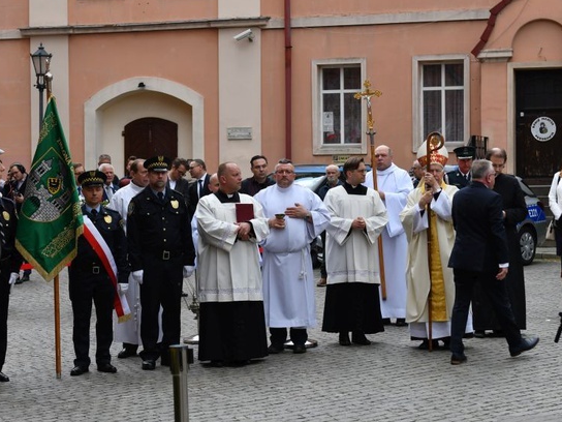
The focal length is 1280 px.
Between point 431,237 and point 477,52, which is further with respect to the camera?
point 477,52

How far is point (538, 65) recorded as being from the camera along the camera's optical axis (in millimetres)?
27164

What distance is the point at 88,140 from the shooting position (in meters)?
29.7

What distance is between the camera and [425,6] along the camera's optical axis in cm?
2802

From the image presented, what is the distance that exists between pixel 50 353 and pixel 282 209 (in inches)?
111

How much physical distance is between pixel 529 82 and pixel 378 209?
14.9 meters

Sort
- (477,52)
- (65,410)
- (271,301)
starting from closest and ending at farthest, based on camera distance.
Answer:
1. (65,410)
2. (271,301)
3. (477,52)

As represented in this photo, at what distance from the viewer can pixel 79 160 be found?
29.9 meters

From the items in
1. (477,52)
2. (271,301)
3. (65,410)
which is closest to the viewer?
(65,410)

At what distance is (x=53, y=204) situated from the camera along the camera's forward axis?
11.3 m

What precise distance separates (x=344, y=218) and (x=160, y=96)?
55.3 ft

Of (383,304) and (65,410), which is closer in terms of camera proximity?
(65,410)

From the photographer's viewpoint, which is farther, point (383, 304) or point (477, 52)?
point (477, 52)

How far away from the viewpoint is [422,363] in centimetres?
1201

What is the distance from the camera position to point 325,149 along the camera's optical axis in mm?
28849

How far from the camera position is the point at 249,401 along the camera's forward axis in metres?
10.2

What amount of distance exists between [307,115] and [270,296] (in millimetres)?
16128

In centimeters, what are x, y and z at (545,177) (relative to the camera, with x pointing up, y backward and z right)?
(72, -2758, 568)

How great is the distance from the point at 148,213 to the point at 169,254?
44cm

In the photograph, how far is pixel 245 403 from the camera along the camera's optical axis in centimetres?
1009

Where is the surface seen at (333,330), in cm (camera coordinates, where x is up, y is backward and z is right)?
(-123, -1322, 54)

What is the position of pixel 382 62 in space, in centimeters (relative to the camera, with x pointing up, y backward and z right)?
(329, -2839, 226)

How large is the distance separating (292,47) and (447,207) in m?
15.9
